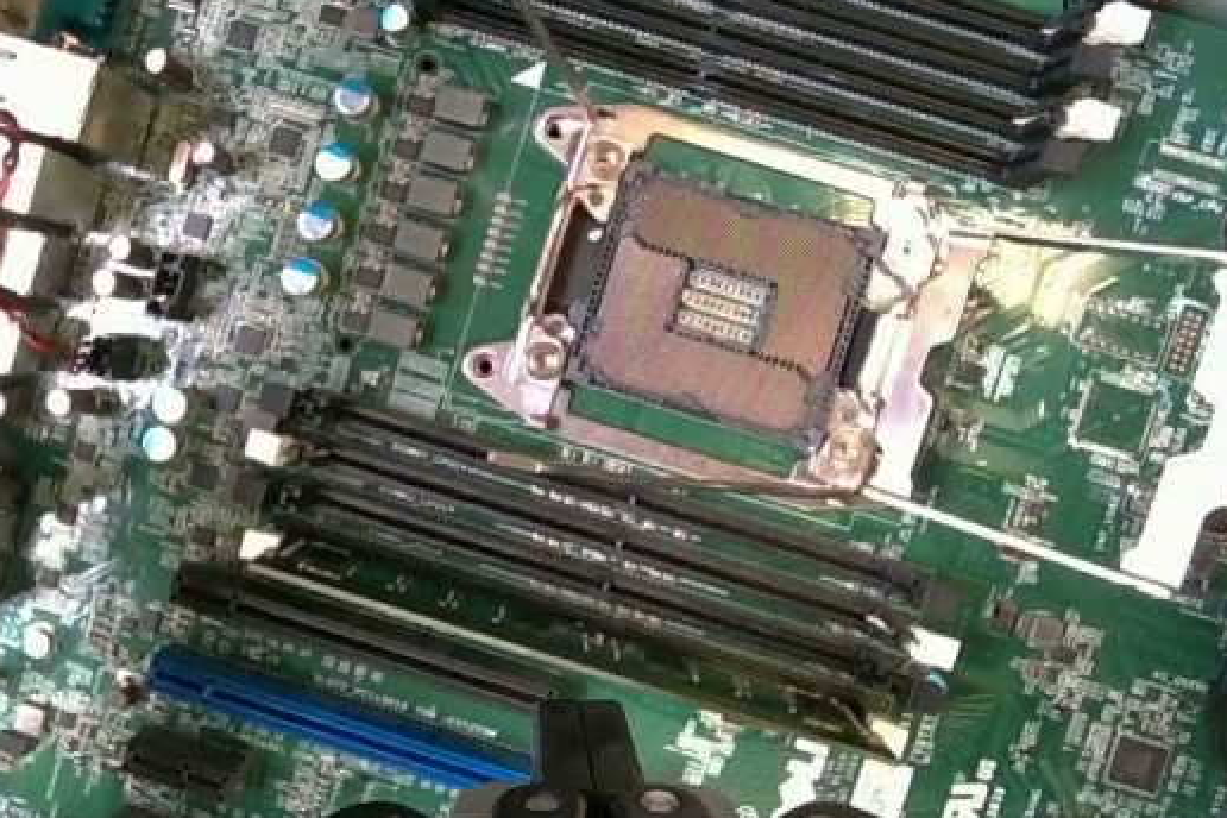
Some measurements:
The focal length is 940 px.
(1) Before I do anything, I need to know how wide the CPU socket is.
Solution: 5.7 centimetres.
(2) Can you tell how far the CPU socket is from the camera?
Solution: 21.2 centimetres.
